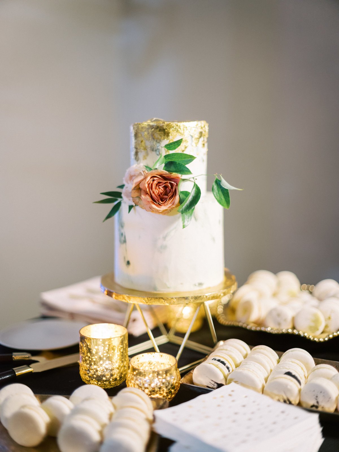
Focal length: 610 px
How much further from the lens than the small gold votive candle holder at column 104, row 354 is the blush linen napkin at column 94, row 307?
~246 mm
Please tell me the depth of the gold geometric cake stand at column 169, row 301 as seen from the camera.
~793 mm
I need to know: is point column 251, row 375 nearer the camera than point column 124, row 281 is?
yes
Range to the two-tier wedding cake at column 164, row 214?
~805 mm
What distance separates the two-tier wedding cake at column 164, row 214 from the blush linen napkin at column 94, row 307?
~277 mm
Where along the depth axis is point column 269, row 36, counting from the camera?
~1281 mm
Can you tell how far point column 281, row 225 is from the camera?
~1335 mm
